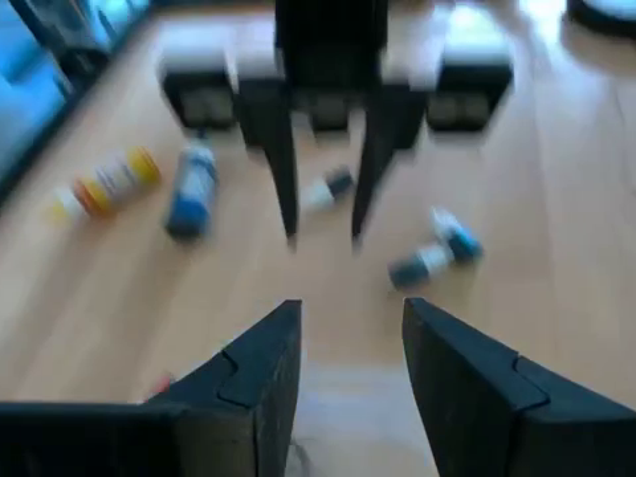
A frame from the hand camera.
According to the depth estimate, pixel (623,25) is 44 cm from the camera.
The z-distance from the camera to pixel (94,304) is 36 cm.
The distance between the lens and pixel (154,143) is 48 cm.
